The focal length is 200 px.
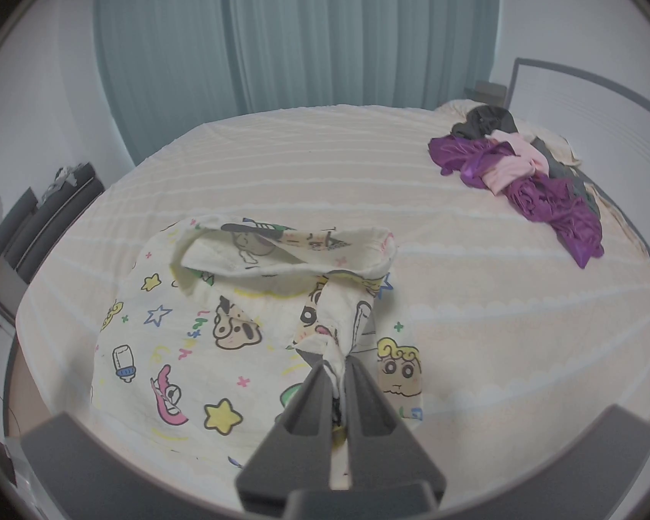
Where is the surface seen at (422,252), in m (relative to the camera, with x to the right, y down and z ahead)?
(0.107, -0.008, 0.204)

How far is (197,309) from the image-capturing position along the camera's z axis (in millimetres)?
140

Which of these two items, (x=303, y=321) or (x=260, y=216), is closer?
(x=303, y=321)

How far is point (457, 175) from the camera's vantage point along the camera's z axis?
1.054 feet

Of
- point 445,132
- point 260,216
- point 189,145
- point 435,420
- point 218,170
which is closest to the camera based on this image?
point 435,420

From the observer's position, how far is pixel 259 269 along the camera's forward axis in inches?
4.98

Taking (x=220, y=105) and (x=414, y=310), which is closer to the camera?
(x=414, y=310)

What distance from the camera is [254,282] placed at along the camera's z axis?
13.5 centimetres

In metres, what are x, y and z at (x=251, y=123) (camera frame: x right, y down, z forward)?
(-0.339, -0.621, 0.765)

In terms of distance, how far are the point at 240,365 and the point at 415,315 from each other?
142mm

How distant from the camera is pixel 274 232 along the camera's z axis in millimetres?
136

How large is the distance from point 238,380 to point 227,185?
1.154ft

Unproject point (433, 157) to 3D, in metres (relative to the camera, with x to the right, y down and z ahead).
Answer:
(0.234, -0.222, 0.364)

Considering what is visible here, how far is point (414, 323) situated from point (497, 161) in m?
0.337

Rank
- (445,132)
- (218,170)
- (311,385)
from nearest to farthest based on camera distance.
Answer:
(311,385), (218,170), (445,132)

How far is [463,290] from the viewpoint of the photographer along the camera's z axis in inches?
6.69

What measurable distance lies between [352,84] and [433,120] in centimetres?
76.6

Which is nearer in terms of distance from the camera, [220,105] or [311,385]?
[311,385]

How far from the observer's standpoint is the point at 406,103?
1067 mm

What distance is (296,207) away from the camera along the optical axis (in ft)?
0.895

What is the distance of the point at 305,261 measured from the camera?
0.428 ft

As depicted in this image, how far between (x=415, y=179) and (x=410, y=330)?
0.912 ft

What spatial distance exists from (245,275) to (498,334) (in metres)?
0.218
